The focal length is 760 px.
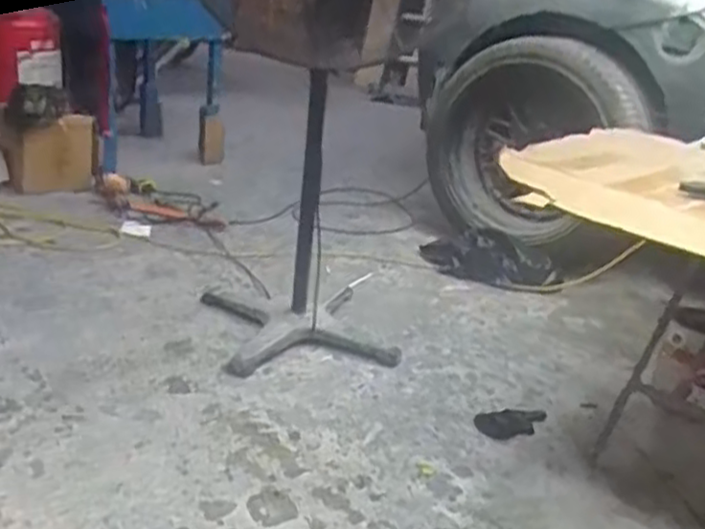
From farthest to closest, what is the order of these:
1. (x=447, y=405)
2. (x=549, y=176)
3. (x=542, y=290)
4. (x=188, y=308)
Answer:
(x=542, y=290) > (x=188, y=308) > (x=447, y=405) > (x=549, y=176)

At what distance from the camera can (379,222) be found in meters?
2.854

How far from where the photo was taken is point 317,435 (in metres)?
1.434

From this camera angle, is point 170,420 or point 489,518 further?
point 170,420

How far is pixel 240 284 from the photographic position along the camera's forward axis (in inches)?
81.22

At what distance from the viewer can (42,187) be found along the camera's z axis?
2291mm

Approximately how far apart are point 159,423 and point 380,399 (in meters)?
0.462

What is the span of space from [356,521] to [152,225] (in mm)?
1326

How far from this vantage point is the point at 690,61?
2273 mm

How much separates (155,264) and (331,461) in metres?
0.863

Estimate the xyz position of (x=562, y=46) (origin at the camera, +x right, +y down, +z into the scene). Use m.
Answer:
(0.651, -0.675, 2.347)

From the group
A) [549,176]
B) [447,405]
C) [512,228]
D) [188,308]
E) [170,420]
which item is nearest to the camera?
[549,176]

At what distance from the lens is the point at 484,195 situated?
8.533 feet

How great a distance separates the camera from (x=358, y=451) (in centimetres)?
141.5

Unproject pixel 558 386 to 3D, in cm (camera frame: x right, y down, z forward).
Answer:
(47.2, 27.9, 173.4)

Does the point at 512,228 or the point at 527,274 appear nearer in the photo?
the point at 527,274

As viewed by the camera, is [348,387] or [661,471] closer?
[661,471]

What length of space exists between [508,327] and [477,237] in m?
0.444

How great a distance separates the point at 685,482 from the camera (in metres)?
1.412

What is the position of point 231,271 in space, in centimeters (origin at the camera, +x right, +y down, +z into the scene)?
(-32.8, 1.9, 205.3)

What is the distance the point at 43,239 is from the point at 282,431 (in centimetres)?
96.6

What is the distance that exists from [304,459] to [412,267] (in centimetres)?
103.5

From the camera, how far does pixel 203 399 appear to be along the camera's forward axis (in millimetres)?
1514
